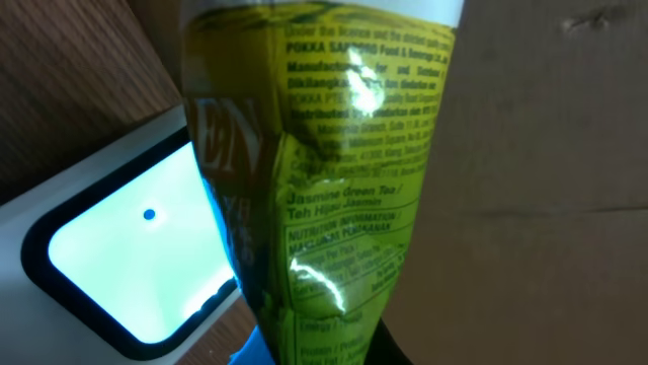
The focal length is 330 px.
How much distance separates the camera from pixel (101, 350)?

11.5 cm, roughly.

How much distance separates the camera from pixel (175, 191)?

12.9 cm, roughly.

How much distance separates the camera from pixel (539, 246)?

20.0 cm, roughly.

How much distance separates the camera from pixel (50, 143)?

16.0 cm, roughly.

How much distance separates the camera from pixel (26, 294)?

10.0 cm, roughly.

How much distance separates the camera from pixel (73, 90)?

17.1 cm, roughly.

